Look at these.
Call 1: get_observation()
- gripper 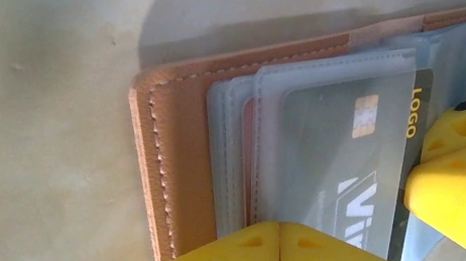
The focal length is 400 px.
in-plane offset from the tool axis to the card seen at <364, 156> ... 2.3 cm to the right, 1.0 cm up
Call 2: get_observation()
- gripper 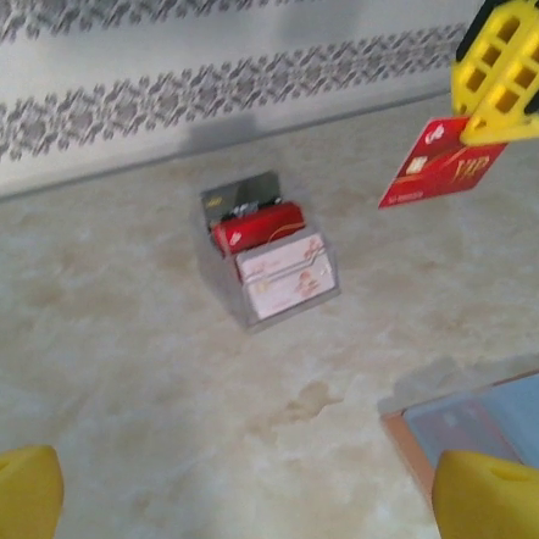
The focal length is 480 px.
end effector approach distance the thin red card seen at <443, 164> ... 18.5 cm
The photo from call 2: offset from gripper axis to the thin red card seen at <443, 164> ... 10.2 cm to the right, 2.4 cm up
